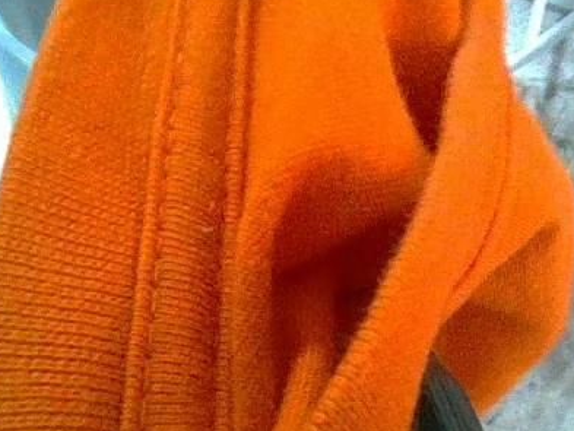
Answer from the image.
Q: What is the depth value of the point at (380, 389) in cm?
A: 5.8
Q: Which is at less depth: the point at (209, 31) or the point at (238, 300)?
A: point at (238, 300)
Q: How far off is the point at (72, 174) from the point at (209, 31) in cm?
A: 3.1
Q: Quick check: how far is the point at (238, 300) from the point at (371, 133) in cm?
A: 2.7
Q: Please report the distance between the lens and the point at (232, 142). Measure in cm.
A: 7.9
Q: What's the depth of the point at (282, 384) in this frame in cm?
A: 6.7
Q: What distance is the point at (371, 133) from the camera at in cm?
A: 7.6
